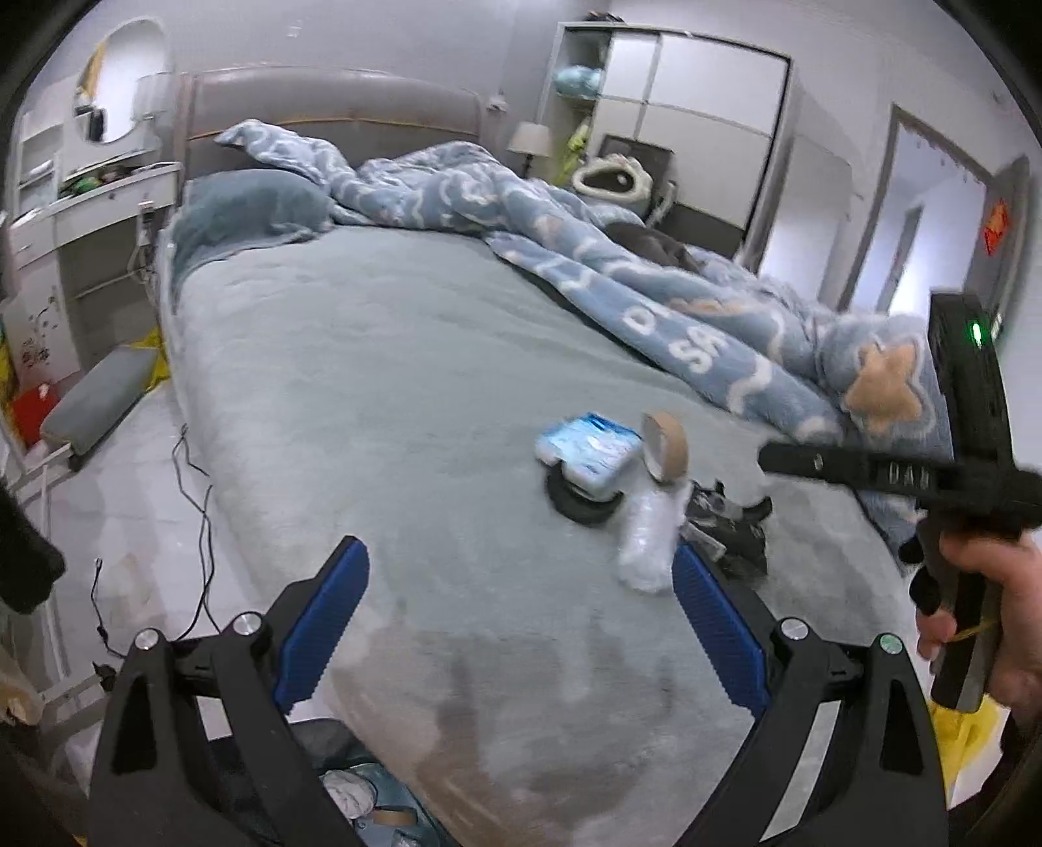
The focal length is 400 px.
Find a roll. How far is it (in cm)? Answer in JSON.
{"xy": [663, 436], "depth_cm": 27.3}
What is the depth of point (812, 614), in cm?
20.0
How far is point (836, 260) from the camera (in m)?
1.67
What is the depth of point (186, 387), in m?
0.51
